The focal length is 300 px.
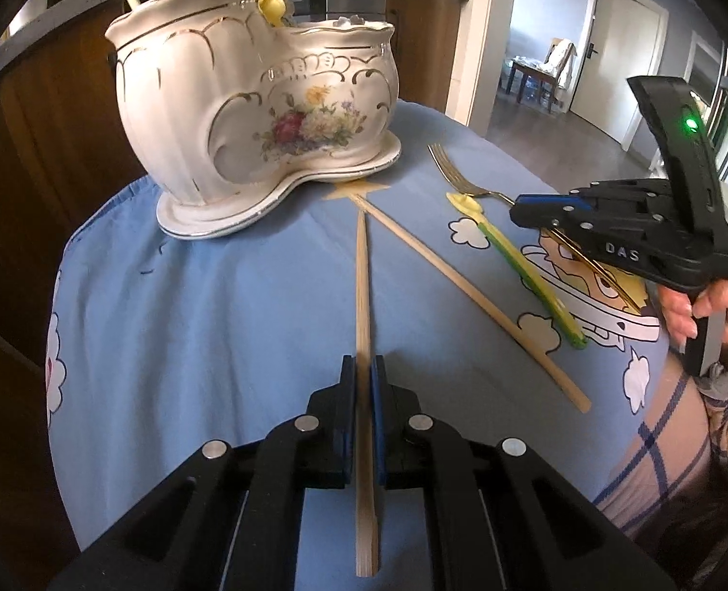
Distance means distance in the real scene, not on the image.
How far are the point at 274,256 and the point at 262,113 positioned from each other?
0.266ft

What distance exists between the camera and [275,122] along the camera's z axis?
0.425 feet

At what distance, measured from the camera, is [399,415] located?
84 millimetres

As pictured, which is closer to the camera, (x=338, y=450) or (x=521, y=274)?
(x=338, y=450)

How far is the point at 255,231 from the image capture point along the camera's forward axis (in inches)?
6.92

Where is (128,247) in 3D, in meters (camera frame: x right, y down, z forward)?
(-0.165, -0.034, 0.158)

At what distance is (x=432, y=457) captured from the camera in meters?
0.063

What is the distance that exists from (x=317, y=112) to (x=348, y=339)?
0.124 m

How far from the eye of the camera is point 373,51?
126mm

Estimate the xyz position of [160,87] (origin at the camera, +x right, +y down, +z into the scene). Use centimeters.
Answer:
(-8.6, -8.8, 7.9)

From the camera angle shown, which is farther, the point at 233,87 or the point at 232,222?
the point at 232,222

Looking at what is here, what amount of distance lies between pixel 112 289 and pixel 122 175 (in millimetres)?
343

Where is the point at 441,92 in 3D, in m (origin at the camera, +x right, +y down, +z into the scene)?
(0.296, -0.772, 0.910)

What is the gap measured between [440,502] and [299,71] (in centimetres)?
18.2

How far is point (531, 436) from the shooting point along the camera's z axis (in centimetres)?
11.0

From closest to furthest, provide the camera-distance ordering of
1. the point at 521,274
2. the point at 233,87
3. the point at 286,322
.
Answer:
the point at 233,87 → the point at 286,322 → the point at 521,274

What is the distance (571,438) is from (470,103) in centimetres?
118.0

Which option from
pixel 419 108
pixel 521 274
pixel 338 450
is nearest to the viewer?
pixel 338 450

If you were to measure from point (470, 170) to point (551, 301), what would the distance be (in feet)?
0.463

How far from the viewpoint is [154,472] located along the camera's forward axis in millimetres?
89

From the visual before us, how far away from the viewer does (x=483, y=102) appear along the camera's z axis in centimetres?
97.4

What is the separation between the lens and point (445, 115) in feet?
1.000

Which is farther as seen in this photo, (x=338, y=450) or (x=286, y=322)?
(x=286, y=322)
